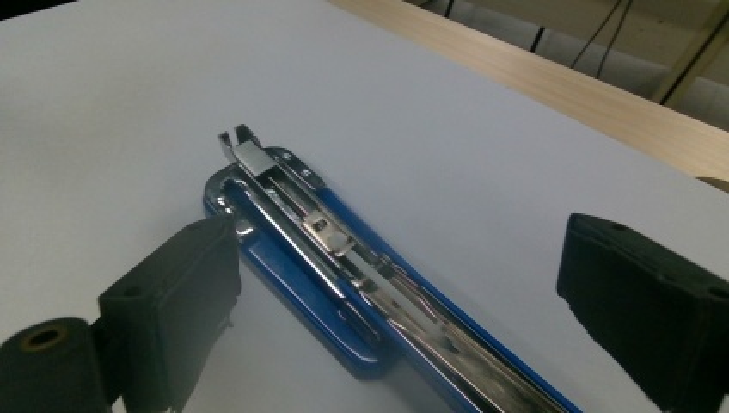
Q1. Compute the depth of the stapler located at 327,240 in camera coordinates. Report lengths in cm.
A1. 15.6 centimetres.

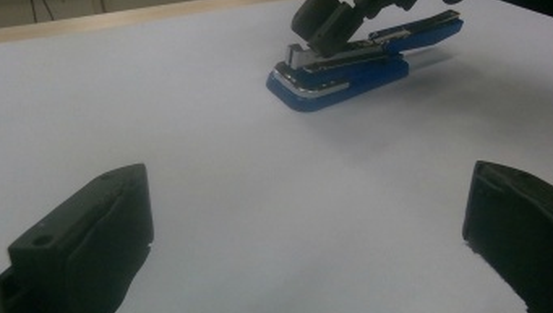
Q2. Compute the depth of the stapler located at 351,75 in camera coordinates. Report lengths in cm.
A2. 29.7 centimetres.

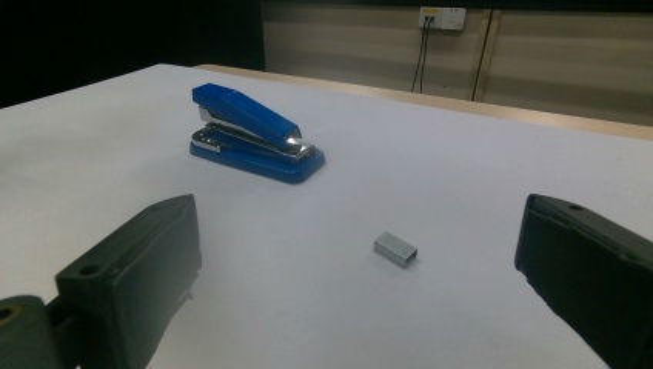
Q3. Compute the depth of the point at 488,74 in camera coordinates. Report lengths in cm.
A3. 135.8 centimetres.

